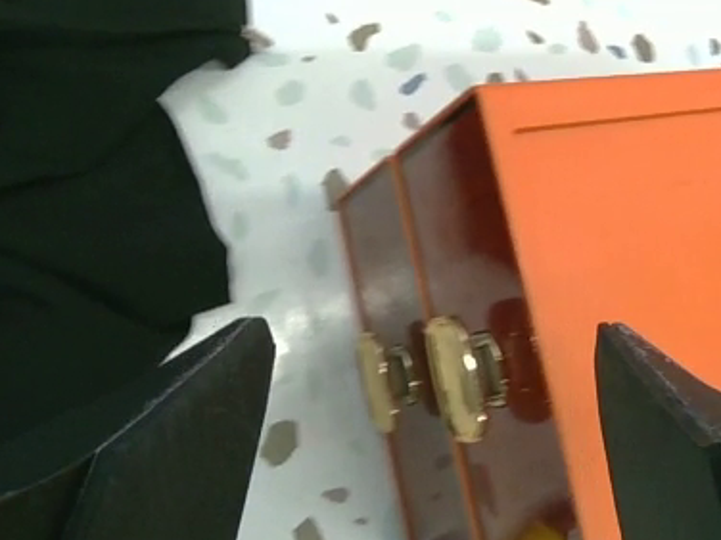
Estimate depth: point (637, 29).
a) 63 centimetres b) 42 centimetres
b
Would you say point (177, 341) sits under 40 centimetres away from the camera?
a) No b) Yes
b
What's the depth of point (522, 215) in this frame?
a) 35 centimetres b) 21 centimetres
b
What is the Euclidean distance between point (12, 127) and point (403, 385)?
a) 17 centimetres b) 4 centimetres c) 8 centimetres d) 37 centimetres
a
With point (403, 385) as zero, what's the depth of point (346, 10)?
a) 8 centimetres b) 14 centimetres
a
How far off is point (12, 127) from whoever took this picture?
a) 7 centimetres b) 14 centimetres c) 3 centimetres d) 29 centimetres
d
